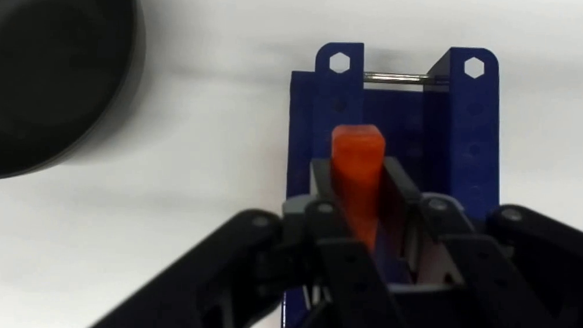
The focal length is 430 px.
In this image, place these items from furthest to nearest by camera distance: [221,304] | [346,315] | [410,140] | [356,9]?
1. [356,9]
2. [410,140]
3. [221,304]
4. [346,315]

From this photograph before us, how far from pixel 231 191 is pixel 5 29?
20.5 centimetres

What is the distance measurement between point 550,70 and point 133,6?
0.271m

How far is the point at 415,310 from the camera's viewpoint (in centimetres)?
8.7

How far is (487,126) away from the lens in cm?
22.4

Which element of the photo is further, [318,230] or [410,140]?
[410,140]

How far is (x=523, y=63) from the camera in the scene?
0.959ft

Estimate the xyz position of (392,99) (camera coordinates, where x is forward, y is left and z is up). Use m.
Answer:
(0.272, -0.064, 0.041)

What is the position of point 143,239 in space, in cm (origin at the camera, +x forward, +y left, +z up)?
(28.3, 9.8, -5.0)

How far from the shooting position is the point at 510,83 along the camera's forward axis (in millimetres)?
290

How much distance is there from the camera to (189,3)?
0.317m

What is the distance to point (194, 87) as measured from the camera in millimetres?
303

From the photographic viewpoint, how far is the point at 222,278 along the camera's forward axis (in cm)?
9.8

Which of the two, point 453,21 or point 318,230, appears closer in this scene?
point 318,230

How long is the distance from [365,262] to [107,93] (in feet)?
0.858

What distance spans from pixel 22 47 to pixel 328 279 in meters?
0.317

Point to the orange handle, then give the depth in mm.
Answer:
(358,159), 154 mm

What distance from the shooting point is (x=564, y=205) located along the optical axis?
273 millimetres
